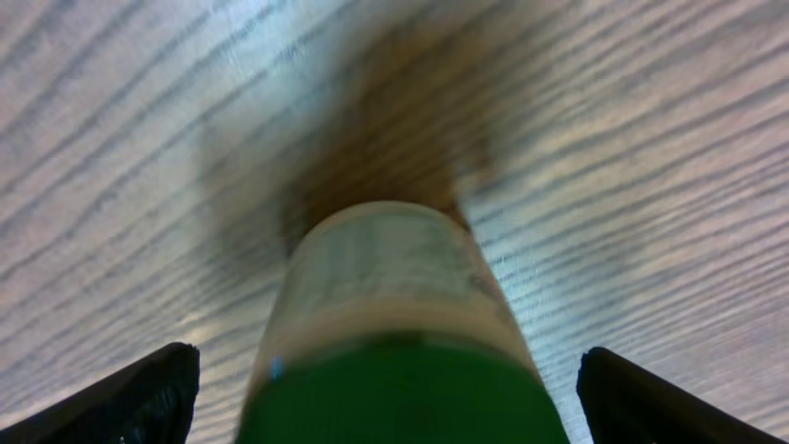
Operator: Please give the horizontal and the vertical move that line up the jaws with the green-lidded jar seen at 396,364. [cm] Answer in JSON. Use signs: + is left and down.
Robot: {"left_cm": -0.1, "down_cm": -2.0}
